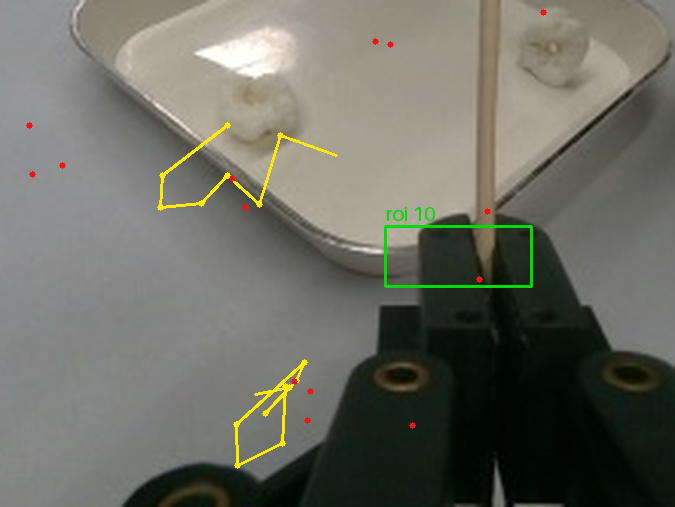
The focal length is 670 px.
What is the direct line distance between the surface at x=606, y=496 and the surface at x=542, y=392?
~14 mm
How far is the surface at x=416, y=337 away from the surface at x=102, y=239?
~119 mm
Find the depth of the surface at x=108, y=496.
~136 mm
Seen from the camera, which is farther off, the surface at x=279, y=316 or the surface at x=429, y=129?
The surface at x=429, y=129
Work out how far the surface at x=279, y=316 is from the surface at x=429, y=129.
~77 mm
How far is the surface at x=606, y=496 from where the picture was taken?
~62 mm
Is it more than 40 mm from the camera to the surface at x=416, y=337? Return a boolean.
True
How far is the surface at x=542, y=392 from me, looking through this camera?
~73 mm
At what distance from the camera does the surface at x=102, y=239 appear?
~177 mm
